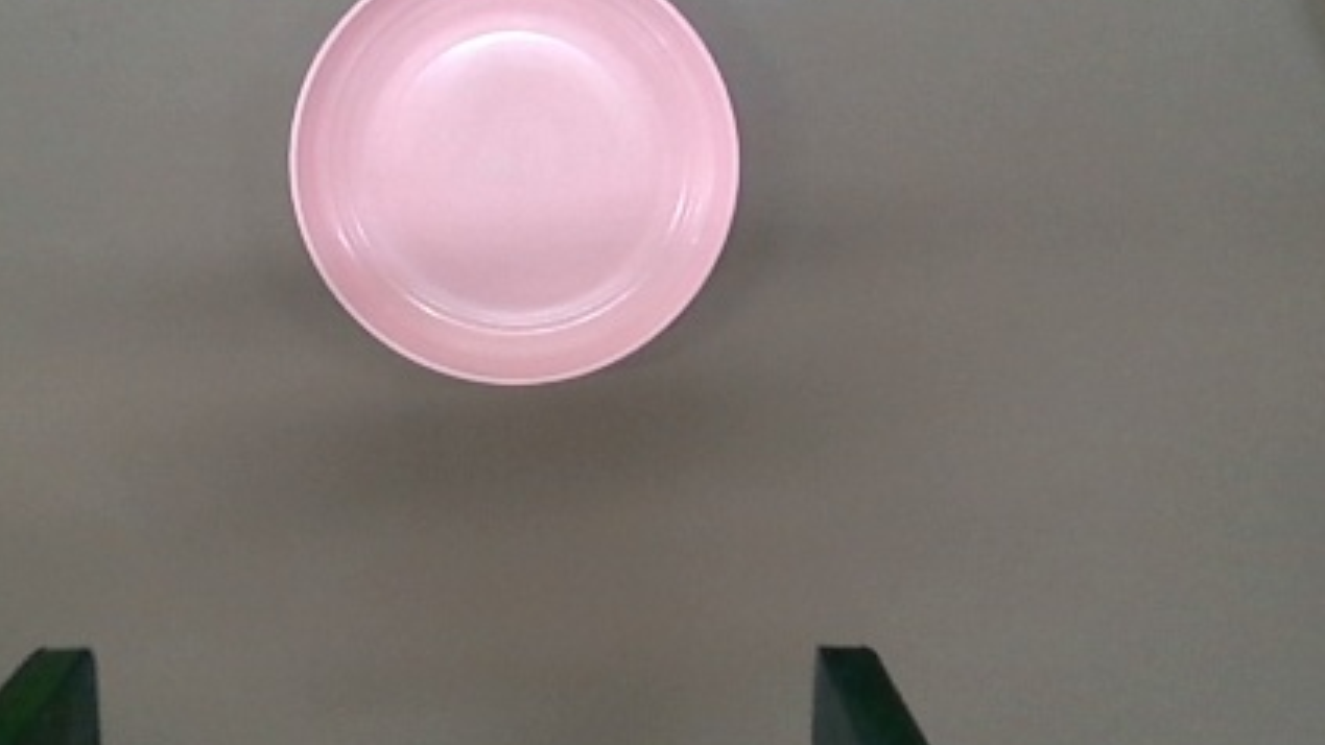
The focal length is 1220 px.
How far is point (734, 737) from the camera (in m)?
0.611
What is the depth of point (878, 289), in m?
0.570
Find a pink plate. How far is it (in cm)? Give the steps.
Pixel: (515, 164)
Edge pixels: (292, 162), (737, 162)
Apparent size = 737 - 292 = 445 px
Real size ≈ 19.8 cm
Distance = focal length × real size / apparent size = 1220 × 19.8 / 445 = 54.3 cm
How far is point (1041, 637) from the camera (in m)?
0.601
